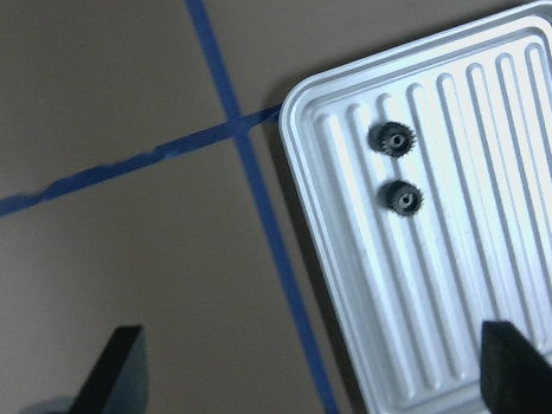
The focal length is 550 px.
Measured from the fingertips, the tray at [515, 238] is 246 millimeters away.
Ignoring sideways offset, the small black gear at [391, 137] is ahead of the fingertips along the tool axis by 175 millimeters.
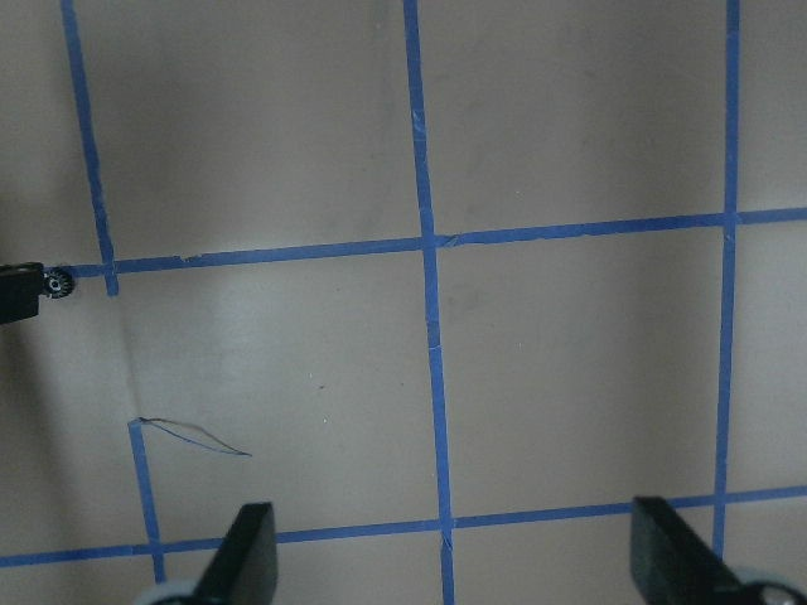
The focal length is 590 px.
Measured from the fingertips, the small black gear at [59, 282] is 397 millimeters away.
